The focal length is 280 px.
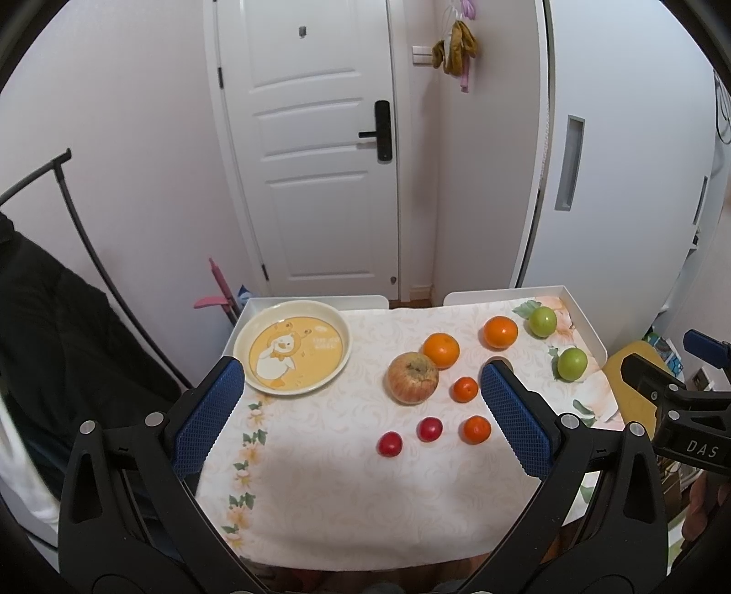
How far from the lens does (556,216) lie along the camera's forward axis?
466mm

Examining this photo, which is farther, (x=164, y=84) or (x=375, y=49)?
(x=375, y=49)

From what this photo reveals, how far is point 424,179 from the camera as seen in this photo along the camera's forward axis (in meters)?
1.185

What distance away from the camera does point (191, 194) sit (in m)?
0.884

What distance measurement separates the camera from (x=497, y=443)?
0.296m

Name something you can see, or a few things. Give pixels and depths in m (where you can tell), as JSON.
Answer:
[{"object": "plate", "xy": [292, 347], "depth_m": 0.455}, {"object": "black rack", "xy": [80, 217]}]

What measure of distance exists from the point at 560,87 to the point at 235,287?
4.620 ft

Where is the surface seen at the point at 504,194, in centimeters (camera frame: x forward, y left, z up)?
(56.3, -31.8, 19.7)

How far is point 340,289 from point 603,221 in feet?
4.359

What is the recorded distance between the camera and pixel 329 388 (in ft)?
1.297

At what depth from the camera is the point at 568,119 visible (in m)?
0.344

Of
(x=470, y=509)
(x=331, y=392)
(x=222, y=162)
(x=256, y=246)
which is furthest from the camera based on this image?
(x=256, y=246)

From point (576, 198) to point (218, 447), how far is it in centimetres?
76.8

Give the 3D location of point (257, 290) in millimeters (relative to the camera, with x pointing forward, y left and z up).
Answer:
(1517, 598, -49)

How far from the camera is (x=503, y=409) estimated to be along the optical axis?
0.085m

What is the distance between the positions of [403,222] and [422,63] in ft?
2.462

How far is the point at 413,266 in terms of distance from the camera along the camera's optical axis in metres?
1.485

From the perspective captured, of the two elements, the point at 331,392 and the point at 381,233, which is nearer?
the point at 331,392
